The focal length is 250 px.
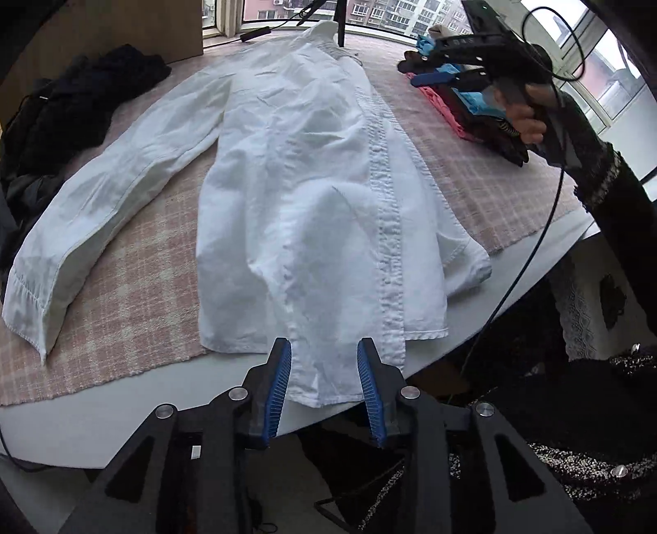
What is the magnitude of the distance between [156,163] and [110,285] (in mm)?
119

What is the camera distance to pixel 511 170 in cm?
33.7

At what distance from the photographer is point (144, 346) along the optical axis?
0.157 m

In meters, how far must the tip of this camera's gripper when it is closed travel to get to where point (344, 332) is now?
0.040

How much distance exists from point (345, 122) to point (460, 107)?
258mm

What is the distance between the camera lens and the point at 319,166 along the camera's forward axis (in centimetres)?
19.6

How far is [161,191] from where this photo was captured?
0.199 meters

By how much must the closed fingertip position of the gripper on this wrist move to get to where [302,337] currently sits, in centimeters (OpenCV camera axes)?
(-1.4, 0.1, 1.8)

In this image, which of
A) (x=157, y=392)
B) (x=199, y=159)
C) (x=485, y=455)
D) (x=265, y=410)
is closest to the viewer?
(x=485, y=455)

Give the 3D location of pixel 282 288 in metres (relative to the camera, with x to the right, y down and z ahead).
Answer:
(-0.026, 0.006, 0.153)

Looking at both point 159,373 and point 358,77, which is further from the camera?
point 358,77

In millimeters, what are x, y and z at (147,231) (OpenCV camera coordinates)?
(-161, -42, 185)

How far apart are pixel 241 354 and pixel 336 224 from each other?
0.388 feet

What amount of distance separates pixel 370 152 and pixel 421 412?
212 mm

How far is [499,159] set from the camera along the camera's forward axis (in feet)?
1.105

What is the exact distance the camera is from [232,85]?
0.223 m

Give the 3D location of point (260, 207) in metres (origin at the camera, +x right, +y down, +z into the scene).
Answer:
(-0.048, -0.052, 0.178)

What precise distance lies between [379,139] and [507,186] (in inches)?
10.42

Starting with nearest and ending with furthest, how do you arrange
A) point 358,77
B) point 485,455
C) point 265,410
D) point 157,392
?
point 485,455
point 265,410
point 157,392
point 358,77

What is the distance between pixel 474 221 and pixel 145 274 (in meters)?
0.352

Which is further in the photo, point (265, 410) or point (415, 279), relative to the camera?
point (415, 279)

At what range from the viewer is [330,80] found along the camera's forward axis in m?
0.243

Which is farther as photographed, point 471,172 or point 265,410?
point 471,172

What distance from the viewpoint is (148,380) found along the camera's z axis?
150 millimetres

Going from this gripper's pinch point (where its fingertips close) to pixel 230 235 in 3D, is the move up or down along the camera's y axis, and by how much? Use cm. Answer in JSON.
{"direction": "up", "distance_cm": 6.5}

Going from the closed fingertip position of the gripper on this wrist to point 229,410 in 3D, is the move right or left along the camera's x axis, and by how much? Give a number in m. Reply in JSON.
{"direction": "left", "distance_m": 0.029}

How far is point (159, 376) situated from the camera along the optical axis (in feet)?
0.504
